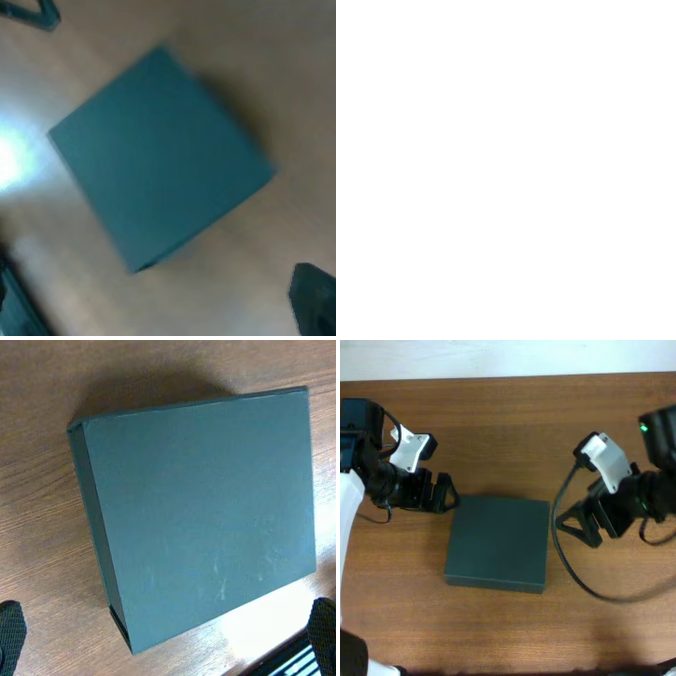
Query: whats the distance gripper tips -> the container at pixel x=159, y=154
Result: About 24.3 cm
